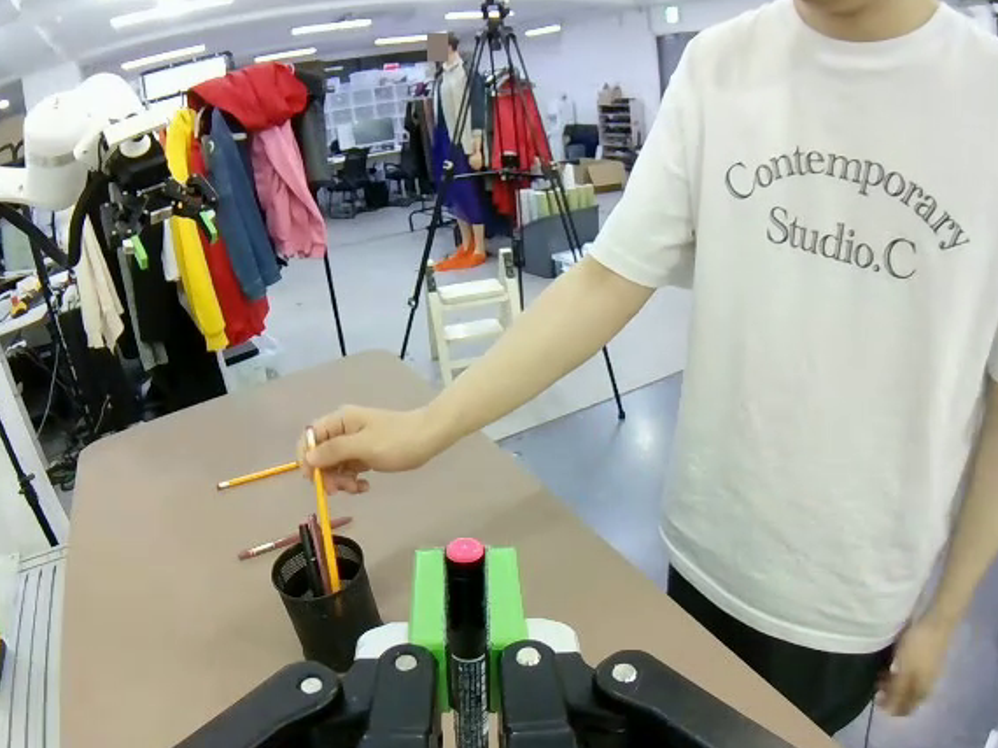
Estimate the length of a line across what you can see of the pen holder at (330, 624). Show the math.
Actual size ~ 7.5 cm
Edges: (289, 617), (372, 594)
Size in the image = sqrt((372 - 289)**2 + (617 - 594)**2) = 86 px
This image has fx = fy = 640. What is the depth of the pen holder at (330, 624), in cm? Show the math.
Distance = focal length * actual size / size in the image = 640 * 7.5 / 86 = 55.8 cm
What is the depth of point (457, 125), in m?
4.35
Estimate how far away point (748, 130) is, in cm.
46.1
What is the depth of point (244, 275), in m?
1.96
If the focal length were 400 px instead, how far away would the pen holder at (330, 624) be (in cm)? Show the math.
Distance = focal length * actual size / size in the image = 400 * 7.5 / 86 = 34.9 cm
